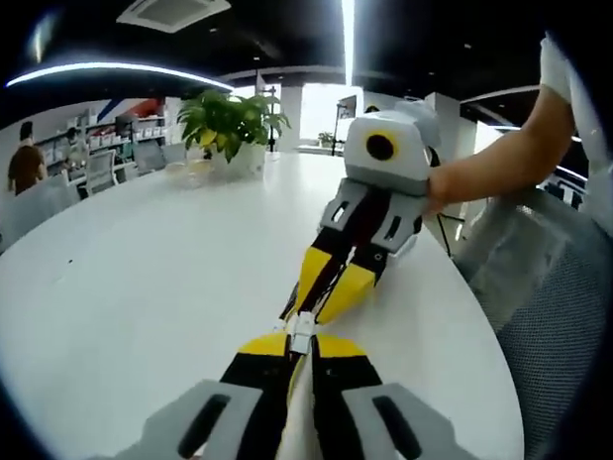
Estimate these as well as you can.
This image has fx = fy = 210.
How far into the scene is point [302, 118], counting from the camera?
196.6 in.
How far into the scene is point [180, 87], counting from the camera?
164.1 in.
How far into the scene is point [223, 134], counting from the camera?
21.0 in.
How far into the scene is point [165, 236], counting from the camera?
11.1 in.
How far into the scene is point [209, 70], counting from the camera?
146.2 in.
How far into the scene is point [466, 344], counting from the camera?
5.1 in.
